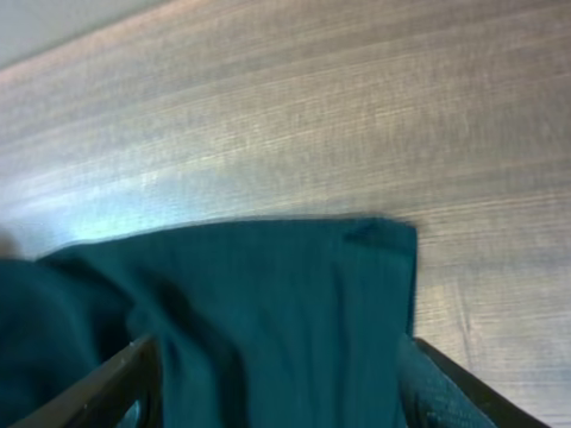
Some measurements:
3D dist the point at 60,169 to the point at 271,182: 20.2 cm.
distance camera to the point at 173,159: 30.2 cm.
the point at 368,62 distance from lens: 27.0 cm.
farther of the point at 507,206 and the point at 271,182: The point at 271,182.
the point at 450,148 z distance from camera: 23.7 cm.
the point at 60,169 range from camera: 33.9 cm.
